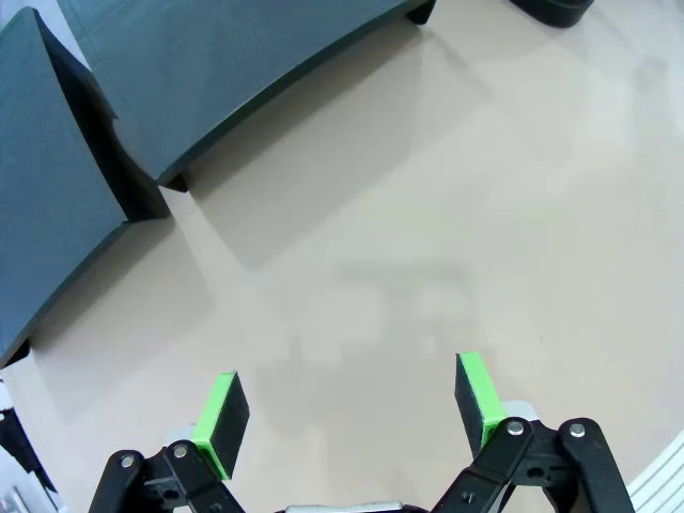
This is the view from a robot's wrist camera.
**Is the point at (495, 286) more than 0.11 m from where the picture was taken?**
yes

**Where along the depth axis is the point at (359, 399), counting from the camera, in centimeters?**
24.2 cm

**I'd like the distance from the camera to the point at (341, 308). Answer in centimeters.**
25.0 cm

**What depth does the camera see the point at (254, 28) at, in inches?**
7.9 in

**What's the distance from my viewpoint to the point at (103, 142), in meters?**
0.240 m

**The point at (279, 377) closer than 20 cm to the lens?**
no

